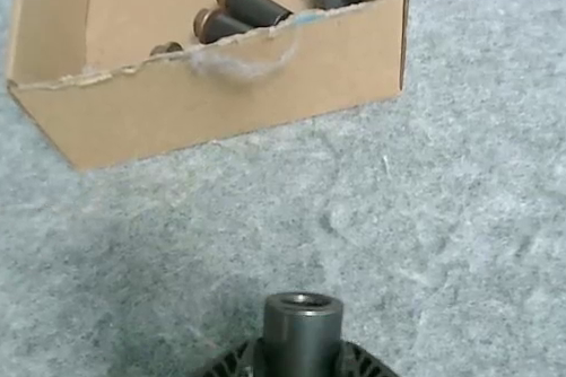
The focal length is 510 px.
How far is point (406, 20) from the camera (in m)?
0.197
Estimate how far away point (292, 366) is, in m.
0.118
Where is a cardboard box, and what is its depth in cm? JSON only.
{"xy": [110, 103], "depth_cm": 19.6}
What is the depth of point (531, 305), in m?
0.174
